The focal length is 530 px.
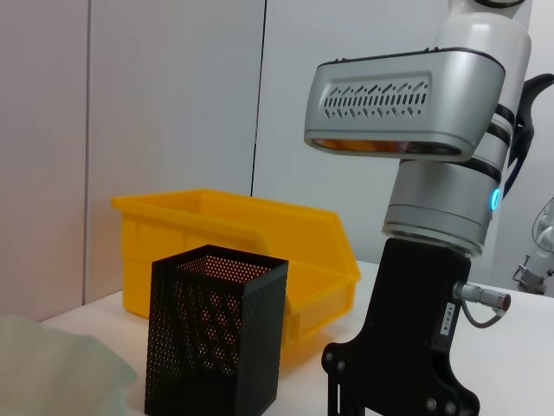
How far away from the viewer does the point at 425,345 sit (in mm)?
251

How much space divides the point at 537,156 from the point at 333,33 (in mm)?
1800

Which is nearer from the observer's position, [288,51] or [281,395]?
[281,395]

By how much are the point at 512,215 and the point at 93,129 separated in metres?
2.211

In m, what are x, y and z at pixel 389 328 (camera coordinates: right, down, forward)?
(0.059, 0.059, 0.263)

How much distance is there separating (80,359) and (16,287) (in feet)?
0.562

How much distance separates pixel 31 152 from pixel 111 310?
7.13 inches

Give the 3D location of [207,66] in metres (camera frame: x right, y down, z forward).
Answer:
(-0.087, -0.197, 0.723)

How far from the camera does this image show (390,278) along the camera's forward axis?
0.268 meters

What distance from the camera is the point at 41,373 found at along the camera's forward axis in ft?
1.162

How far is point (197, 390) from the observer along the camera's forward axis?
350 millimetres

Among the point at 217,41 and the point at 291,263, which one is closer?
the point at 291,263

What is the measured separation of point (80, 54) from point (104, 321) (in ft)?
0.856

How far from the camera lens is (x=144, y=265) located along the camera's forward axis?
521 mm

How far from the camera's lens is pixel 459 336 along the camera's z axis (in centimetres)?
55.8

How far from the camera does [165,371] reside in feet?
1.178

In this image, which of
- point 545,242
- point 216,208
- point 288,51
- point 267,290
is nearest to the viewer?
point 267,290

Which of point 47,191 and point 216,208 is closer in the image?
point 47,191

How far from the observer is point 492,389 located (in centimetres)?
44.8

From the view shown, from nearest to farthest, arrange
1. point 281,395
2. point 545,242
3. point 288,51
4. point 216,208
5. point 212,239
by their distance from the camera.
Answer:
1. point 281,395
2. point 212,239
3. point 216,208
4. point 288,51
5. point 545,242

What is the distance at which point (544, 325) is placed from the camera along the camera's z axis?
0.609 metres

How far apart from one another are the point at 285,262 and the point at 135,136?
296 mm

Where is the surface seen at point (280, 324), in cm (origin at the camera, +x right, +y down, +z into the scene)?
(0.7, 8.5, 39.2)
